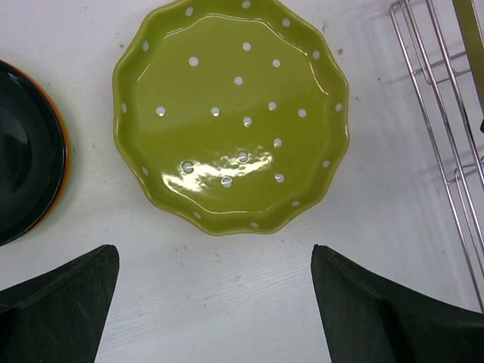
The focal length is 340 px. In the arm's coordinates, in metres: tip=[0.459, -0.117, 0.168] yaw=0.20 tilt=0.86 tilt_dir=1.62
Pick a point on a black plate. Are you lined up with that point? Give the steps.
Black plate: at (5, 146)
Where the gripper would land if it went straight down: (191, 227)
Error right in the image ~ -0.143 m
Error up in the image ~ 0.066 m
Image right, in the arm's axes = (cos(yaw), sin(yaw)) = (cos(0.20), sin(0.20)) = (0.980, 0.199)
Image up, in the arm's axes = (-sin(yaw), cos(yaw)) = (-0.199, 0.980)
Move = error right * image right + error up * image up = -0.143 * (0.980, 0.199) + 0.066 * (-0.199, 0.980) = (-0.153, 0.036) m
Goal = tip + move = (0.459, -0.117) + (-0.153, 0.036) = (0.306, -0.081) m
Length of the move = sqrt((-0.153)**2 + 0.036**2) = 0.157 m
Lined up (within 0.02 m)? 0.157 >= 0.02, so no
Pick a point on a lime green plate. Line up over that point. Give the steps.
Lime green plate: at (231, 92)
Where the gripper would land if it went straight down: (191, 227)
Error right in the image ~ 0.030 m
Error up in the image ~ 0.110 m
Image right, in the arm's axes = (cos(yaw), sin(yaw)) = (cos(0.20), sin(0.20)) = (0.980, 0.199)
Image up, in the arm's axes = (-sin(yaw), cos(yaw)) = (-0.199, 0.980)
Move = error right * image right + error up * image up = 0.030 * (0.980, 0.199) + 0.110 * (-0.199, 0.980) = (0.008, 0.114) m
Goal = tip + move = (0.459, -0.117) + (0.008, 0.114) = (0.467, -0.003) m
Length of the move = sqrt(0.008**2 + 0.114**2) = 0.114 m
Lined up before the move (within 0.02 m)? 0.114 >= 0.02, so no
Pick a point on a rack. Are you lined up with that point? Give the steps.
Rack: at (433, 54)
Where the gripper would land if it went straight down: (191, 227)
Error right in the image ~ 0.238 m
Error up in the image ~ 0.165 m
Image right, in the arm's axes = (cos(yaw), sin(yaw)) = (cos(0.20), sin(0.20)) = (0.980, 0.199)
Image up, in the arm's axes = (-sin(yaw), cos(yaw)) = (-0.199, 0.980)
Move = error right * image right + error up * image up = 0.238 * (0.980, 0.199) + 0.165 * (-0.199, 0.980) = (0.200, 0.209) m
Goal = tip + move = (0.459, -0.117) + (0.200, 0.209) = (0.659, 0.092) m
Length of the move = sqrt(0.200**2 + 0.209**2) = 0.289 m
Lined up (within 0.02 m)? 0.289 >= 0.02, so no
